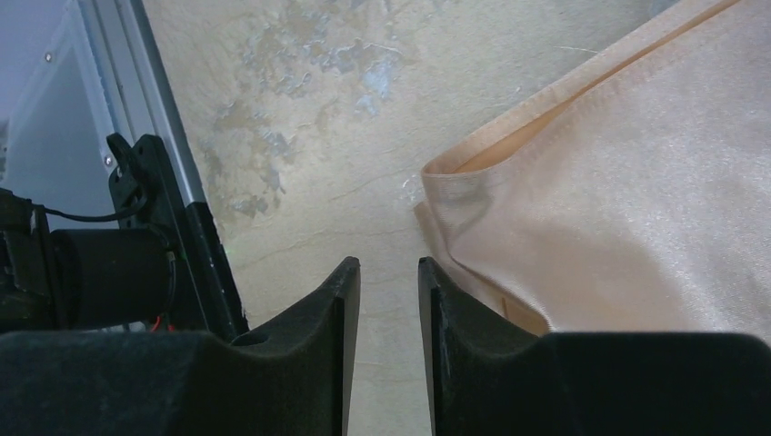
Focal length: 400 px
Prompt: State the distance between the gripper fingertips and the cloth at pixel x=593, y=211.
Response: 7.8 centimetres.

